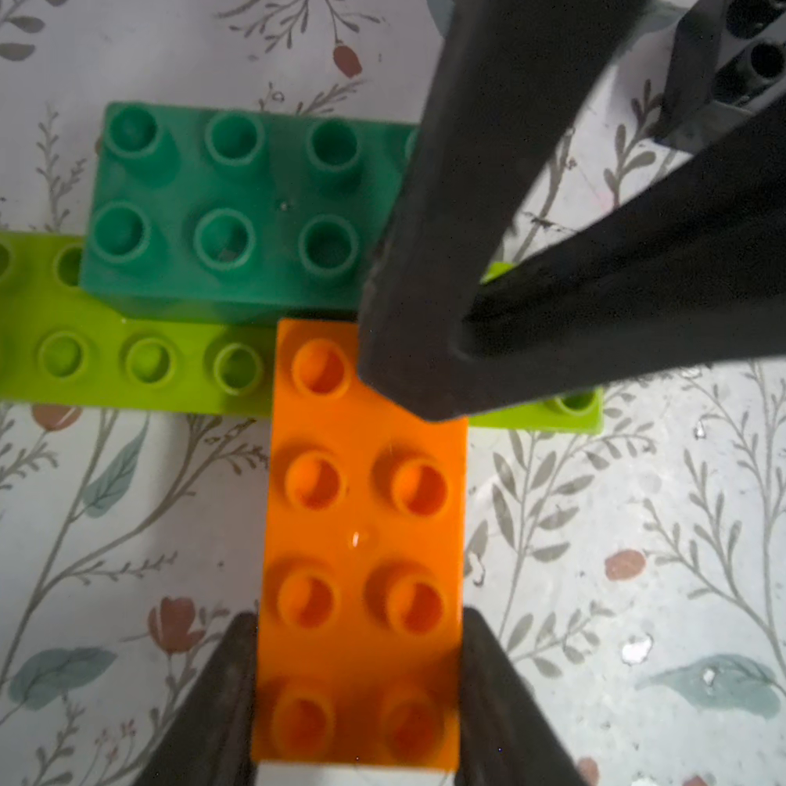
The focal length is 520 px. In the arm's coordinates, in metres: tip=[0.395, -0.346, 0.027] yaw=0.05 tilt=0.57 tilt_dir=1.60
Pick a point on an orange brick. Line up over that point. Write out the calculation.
Orange brick: at (364, 539)
Going straight down, the gripper lands at: (364, 634)
Offset right in the image ≈ 0.000 m
Offset up in the image ≈ 0.019 m
Image right, in the arm's axes = (cos(yaw), sin(yaw)) = (cos(0.05), sin(0.05)) = (0.999, 0.050)
Image up, in the arm's axes = (-sin(yaw), cos(yaw)) = (-0.050, 0.999)
Move = offset right × image right + offset up × image up = 0.000 × (0.999, 0.050) + 0.019 × (-0.050, 0.999) = (-0.001, 0.019) m
Target = tip + move = (0.395, -0.346) + (-0.001, 0.019) = (0.394, -0.327) m
Distance to move = √((-0.001)² + 0.019²) = 0.019 m
Lined up to begin with (within 0.02 m)? 0.019 < 0.02, so yes
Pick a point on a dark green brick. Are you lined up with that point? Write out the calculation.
Dark green brick: at (235, 214)
Going straight down, the gripper lands at: (364, 634)
Offset right in the image ≈ -0.021 m
Offset up in the image ≈ 0.068 m
Image right, in the arm's axes = (cos(yaw), sin(yaw)) = (cos(0.05), sin(0.05)) = (0.999, 0.050)
Image up, in the arm's axes = (-sin(yaw), cos(yaw)) = (-0.050, 0.999)
Move = offset right × image right + offset up × image up = -0.021 × (0.999, 0.050) + 0.068 × (-0.050, 0.999) = (-0.024, 0.067) m
Target = tip + move = (0.395, -0.346) + (-0.024, 0.067) = (0.371, -0.279) m
Distance to move = √((-0.024)² + 0.067²) = 0.071 m
Lined up (within 0.02 m)? 0.071 ≥ 0.02, so no
